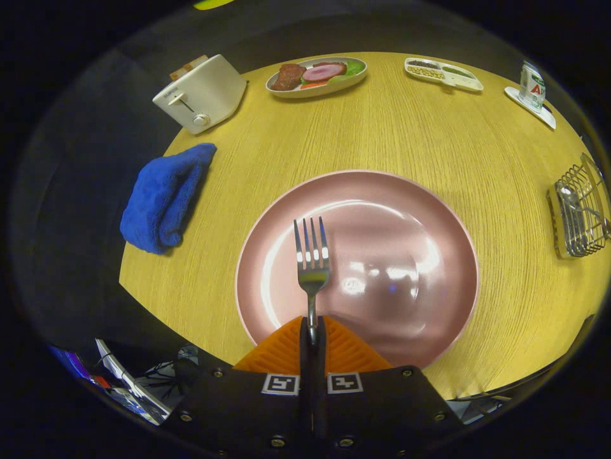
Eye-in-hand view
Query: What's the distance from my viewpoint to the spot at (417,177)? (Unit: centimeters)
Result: Along the camera's viewing axis, the spot at (417,177) is 18 cm out.
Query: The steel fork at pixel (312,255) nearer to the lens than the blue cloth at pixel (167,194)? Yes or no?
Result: Yes.
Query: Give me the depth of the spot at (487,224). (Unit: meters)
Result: Relative to the camera, the spot at (487,224) sits at a depth of 0.14 m.
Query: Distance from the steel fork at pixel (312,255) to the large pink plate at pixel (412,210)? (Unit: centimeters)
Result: From the large pink plate at pixel (412,210) to the steel fork at pixel (312,255) it is 10 cm.
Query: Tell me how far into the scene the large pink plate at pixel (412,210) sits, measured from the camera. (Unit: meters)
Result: The estimated depth of the large pink plate at pixel (412,210) from the camera is 0.16 m.
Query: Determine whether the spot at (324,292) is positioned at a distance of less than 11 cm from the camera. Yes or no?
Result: No.
